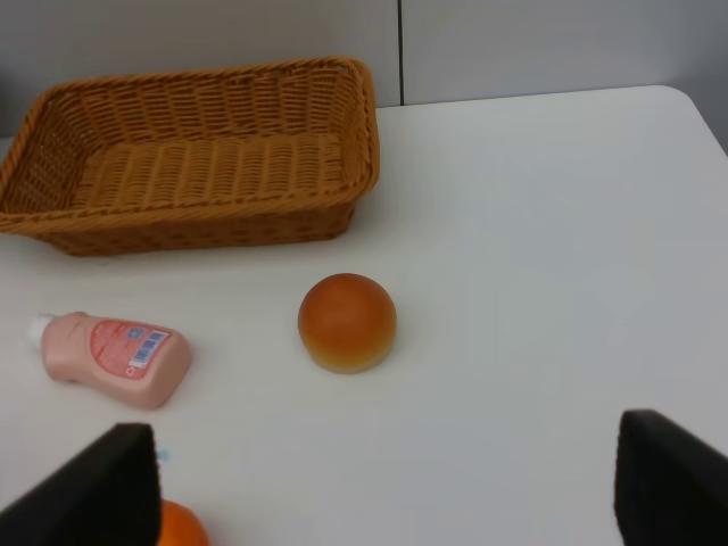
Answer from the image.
> Scanning the camera image from right to left, does the pink bottle seen at (132,361) show up earlier than the gripper?
no
> To grab the pink bottle seen at (132,361), should the operator jog the gripper to the right or left, as seen in the camera image?
left
